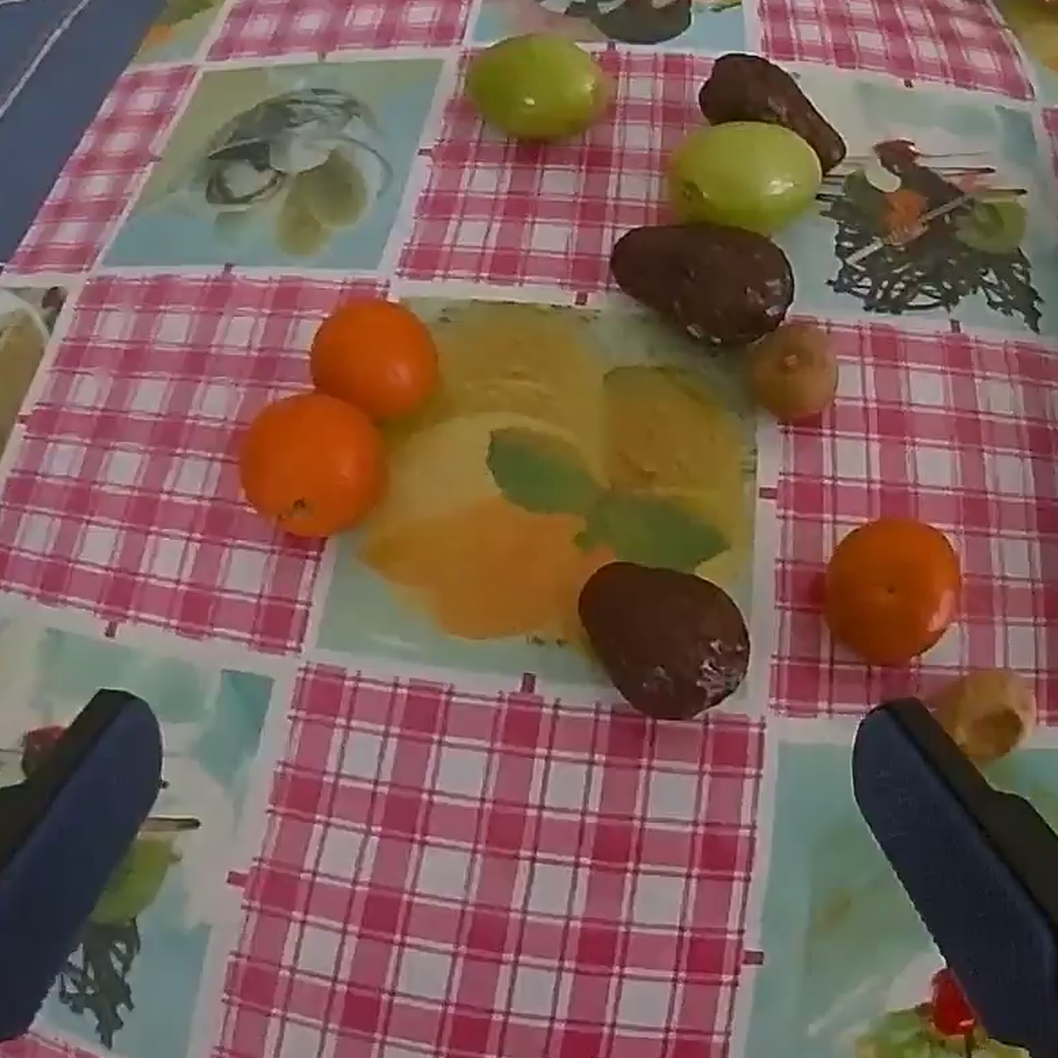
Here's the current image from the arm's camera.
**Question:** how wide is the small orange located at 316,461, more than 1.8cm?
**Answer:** yep

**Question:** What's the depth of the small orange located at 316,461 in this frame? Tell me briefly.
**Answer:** Somewhere near 20.8cm.

